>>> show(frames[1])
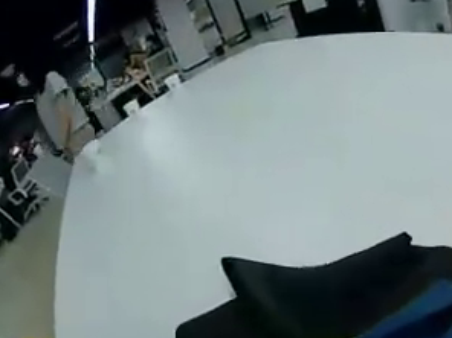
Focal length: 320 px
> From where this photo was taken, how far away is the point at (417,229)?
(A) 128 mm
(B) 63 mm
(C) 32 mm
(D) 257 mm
D
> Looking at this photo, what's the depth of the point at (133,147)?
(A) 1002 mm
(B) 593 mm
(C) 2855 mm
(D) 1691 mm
A
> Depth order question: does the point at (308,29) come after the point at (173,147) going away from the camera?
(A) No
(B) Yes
B
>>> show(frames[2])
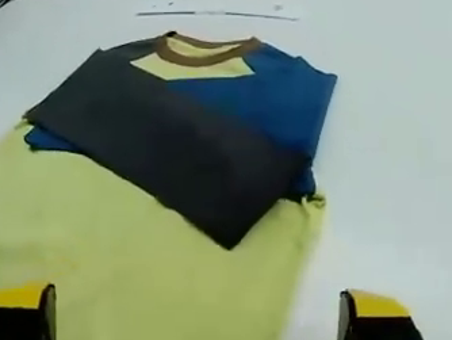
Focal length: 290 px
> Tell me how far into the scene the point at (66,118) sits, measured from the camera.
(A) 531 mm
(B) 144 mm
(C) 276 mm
C
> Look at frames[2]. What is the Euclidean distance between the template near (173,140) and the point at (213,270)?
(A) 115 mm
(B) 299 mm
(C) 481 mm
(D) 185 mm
A
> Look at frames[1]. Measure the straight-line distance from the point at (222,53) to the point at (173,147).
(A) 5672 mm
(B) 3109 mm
A
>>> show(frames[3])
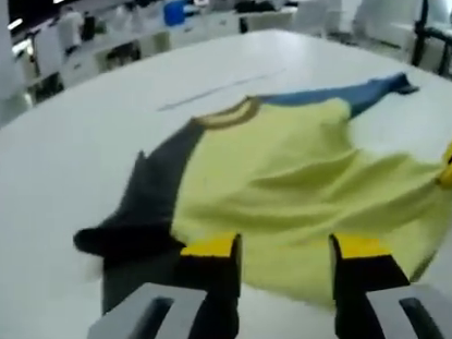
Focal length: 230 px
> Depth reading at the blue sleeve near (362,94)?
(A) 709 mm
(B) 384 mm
B
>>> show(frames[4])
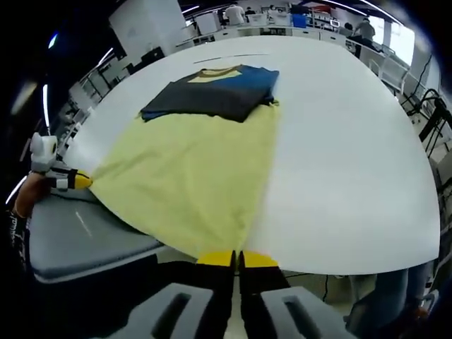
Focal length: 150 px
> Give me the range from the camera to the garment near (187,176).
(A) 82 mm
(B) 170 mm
B
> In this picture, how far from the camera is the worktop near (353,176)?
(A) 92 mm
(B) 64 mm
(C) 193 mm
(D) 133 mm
D
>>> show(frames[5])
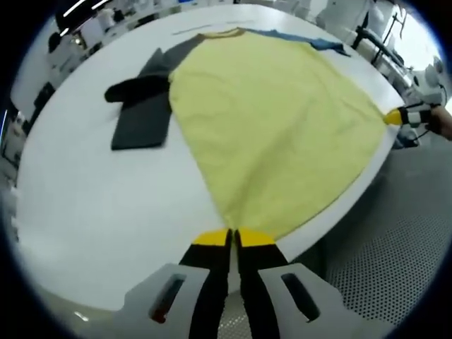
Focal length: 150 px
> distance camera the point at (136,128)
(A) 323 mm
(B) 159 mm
B
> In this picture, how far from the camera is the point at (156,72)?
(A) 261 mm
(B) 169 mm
B
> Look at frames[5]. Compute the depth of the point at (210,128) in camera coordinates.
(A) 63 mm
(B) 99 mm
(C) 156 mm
C
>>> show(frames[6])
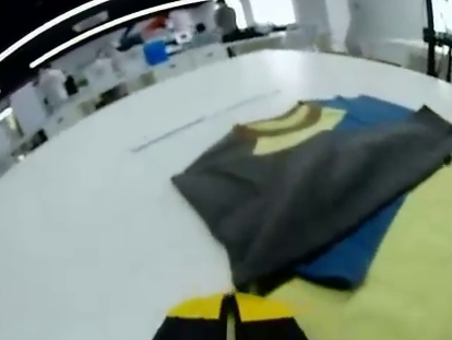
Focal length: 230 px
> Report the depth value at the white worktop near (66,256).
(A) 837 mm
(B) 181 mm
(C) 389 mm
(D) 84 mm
B
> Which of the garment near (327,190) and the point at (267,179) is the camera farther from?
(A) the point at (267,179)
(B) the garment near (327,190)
A
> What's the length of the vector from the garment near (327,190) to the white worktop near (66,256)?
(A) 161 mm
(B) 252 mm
B
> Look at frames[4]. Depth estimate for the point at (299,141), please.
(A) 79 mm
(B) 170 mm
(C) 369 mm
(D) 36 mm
B
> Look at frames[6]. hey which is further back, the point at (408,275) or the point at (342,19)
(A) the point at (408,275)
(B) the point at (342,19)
B
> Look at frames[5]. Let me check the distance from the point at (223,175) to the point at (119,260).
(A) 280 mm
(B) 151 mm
B
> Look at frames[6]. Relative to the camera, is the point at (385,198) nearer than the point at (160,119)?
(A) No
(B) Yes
B
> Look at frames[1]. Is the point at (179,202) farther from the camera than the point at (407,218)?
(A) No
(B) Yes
B
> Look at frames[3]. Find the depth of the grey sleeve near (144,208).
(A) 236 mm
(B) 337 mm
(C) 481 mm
A
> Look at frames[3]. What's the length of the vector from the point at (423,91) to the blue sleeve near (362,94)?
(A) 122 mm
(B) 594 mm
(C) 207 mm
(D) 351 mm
C
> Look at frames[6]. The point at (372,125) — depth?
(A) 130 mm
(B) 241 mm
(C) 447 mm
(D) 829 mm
B
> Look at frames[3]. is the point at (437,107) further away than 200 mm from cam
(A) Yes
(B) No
A
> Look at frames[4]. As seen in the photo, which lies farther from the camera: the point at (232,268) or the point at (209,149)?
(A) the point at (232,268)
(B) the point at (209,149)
B
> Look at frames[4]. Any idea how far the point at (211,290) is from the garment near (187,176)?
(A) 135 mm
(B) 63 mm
A
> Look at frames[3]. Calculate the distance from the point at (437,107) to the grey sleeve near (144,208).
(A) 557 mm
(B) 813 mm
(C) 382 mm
A
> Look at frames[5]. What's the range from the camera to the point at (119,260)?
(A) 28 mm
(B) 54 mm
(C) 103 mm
C
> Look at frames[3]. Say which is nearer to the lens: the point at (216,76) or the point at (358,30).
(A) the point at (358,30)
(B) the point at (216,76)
B
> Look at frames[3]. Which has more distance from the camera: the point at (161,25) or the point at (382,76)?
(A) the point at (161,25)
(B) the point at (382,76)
A
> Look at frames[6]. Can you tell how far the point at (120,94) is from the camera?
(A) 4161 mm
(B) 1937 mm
A
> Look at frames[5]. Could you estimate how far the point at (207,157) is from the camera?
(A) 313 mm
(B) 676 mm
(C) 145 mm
C
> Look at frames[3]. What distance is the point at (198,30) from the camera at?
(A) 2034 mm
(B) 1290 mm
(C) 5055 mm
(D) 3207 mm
A
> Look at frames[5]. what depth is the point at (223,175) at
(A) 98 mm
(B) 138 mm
B
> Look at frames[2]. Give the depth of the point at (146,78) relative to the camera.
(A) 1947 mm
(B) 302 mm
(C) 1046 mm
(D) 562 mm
B
